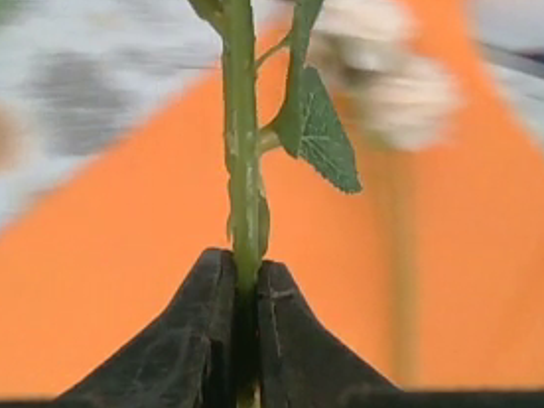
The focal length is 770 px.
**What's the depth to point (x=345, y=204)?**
51.2 centimetres

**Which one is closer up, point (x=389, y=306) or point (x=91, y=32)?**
Point (x=91, y=32)

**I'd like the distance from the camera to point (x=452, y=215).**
56.7 centimetres

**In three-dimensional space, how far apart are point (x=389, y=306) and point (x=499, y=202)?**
14.8 centimetres

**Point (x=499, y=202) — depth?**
60.0 centimetres

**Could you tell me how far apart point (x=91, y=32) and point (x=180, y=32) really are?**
5.8 centimetres

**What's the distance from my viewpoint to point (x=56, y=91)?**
41.1 centimetres

